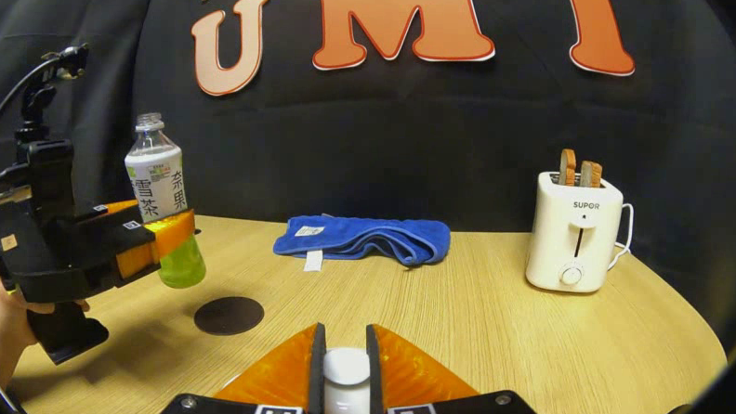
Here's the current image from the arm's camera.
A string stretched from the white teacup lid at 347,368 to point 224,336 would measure 249 millimeters.
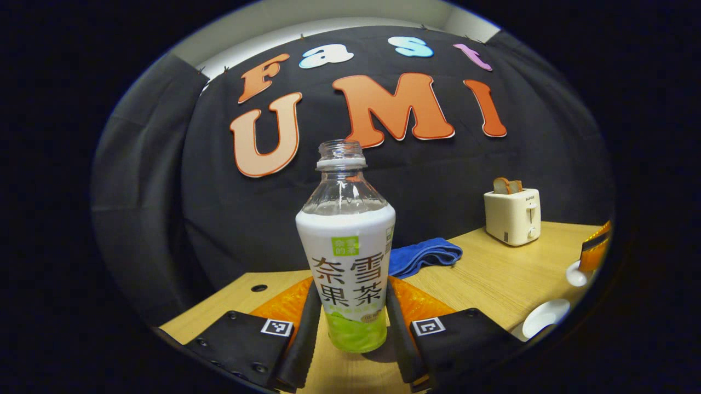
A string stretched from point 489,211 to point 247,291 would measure 803 millimeters.
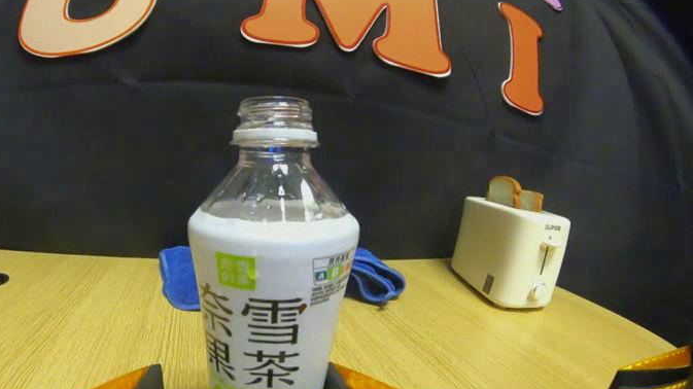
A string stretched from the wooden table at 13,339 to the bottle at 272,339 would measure 289 millimeters.
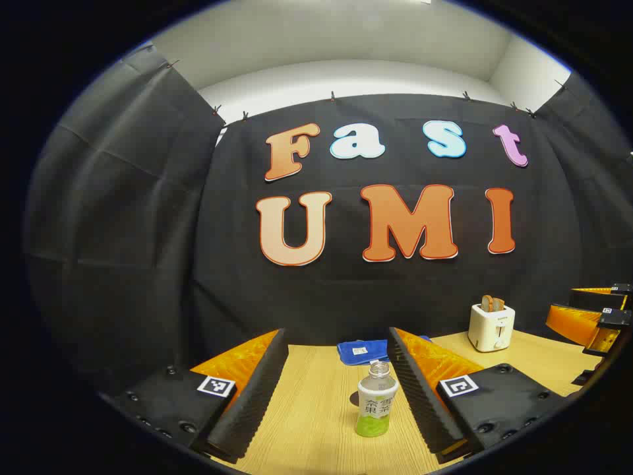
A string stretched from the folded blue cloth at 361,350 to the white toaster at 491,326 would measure 458 millimeters.
